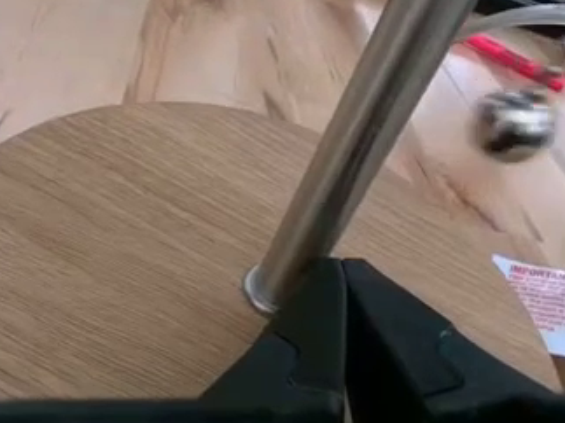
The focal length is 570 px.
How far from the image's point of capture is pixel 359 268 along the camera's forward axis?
0.100 meters

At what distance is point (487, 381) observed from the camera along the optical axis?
2.44 inches

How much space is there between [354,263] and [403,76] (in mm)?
35

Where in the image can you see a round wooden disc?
[72,271]

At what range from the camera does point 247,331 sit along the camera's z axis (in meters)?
0.112

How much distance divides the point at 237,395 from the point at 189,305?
55 mm

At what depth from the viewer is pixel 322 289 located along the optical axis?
0.090 m

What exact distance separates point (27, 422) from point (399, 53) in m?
0.067

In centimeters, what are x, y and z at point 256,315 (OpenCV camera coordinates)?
(-0.5, 2.1, 11.6)

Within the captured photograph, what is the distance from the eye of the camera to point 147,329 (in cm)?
10.6

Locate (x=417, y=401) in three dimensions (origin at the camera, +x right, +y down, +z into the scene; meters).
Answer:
(0.014, 0.020, 0.061)

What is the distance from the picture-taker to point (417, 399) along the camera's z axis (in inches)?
2.41

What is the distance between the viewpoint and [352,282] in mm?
94

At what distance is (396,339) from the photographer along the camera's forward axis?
0.072 m
